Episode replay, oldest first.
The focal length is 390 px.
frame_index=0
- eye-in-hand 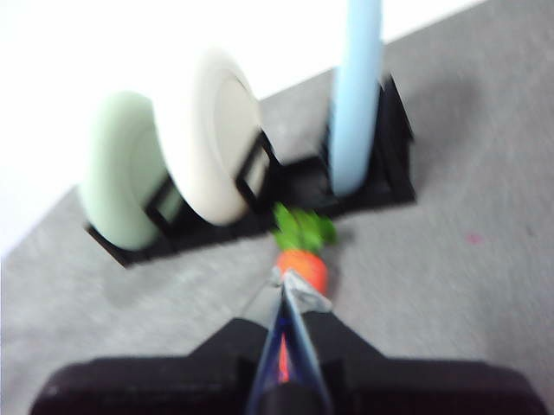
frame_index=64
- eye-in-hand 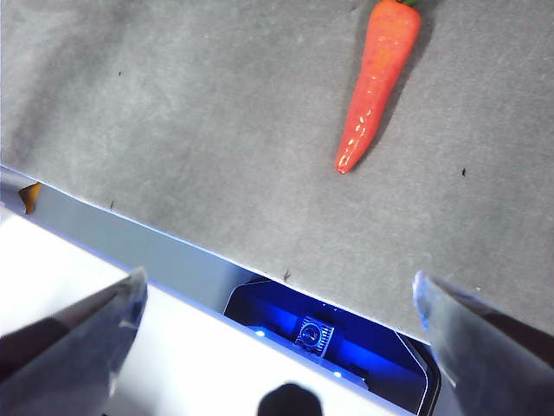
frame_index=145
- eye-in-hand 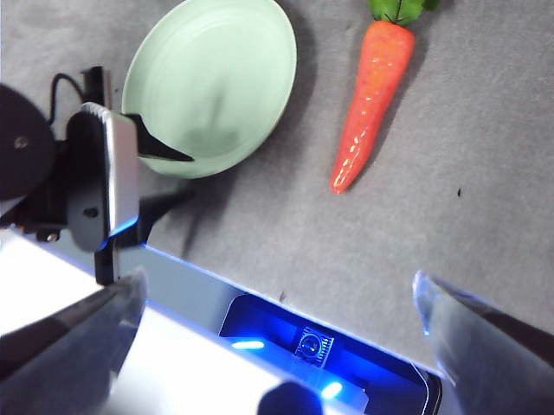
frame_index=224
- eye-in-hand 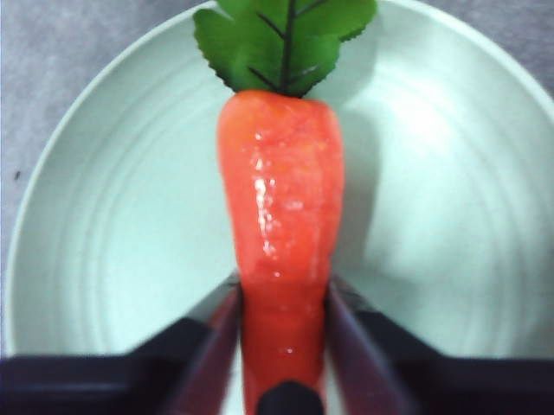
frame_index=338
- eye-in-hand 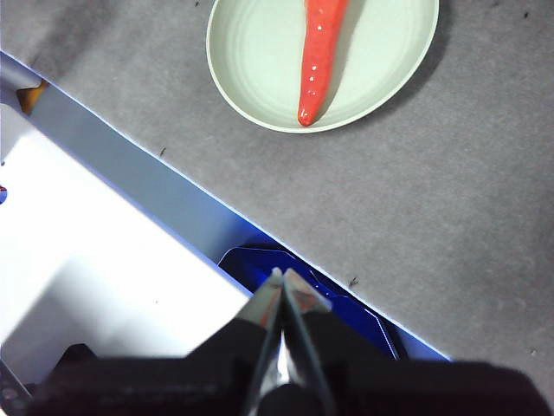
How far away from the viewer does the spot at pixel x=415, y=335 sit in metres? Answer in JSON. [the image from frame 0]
{"result_m": 0.267}
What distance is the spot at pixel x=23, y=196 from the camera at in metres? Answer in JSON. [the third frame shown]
{"result_m": 0.208}
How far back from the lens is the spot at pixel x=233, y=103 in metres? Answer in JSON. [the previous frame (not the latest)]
{"result_m": 0.119}
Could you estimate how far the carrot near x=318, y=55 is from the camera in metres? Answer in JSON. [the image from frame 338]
{"result_m": 0.323}
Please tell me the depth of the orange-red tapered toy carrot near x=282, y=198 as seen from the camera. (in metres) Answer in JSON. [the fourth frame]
{"result_m": 0.111}
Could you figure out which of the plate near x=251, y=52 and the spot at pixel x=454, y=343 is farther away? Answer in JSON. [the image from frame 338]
{"result": "plate near x=251, y=52"}
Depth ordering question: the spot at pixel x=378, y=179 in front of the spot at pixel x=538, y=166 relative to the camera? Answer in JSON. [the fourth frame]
{"result": false}
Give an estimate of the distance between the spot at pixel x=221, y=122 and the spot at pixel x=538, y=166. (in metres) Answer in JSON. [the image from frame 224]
{"result_m": 0.096}
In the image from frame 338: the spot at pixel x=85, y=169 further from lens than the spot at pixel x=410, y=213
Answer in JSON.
{"result": true}
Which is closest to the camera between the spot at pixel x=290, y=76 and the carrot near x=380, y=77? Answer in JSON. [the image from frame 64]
{"result": "carrot near x=380, y=77"}
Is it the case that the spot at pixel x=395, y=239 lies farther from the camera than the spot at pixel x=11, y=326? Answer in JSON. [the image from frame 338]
{"result": false}
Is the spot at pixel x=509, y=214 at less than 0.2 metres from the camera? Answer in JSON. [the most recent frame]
{"result": false}
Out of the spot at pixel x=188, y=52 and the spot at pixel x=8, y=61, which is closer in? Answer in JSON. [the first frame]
{"result": "spot at pixel x=188, y=52"}
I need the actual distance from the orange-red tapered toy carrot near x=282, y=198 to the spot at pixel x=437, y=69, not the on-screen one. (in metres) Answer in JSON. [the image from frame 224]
{"result_m": 0.070}
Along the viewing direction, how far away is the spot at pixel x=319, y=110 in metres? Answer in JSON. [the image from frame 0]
{"result_m": 0.643}
